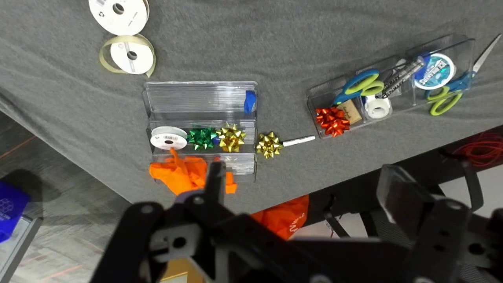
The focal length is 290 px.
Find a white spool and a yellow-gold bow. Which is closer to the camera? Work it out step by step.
White spool: pixel (121, 15), depth ≈ 52.8 cm
Yellow-gold bow: pixel (231, 136), depth ≈ 66.6 cm
Depths: 52.8 < 66.6
Answer: white spool
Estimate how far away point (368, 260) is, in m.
0.087
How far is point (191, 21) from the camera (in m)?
0.558
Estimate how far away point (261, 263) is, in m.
0.078
